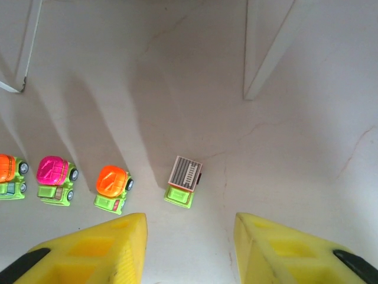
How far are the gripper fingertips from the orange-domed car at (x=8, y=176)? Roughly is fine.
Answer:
0.24 m.
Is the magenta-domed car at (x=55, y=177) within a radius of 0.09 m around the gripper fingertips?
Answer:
No.
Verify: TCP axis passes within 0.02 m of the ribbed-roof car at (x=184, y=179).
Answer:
No.
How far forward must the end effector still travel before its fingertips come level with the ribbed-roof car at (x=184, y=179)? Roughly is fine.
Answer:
0.11 m.
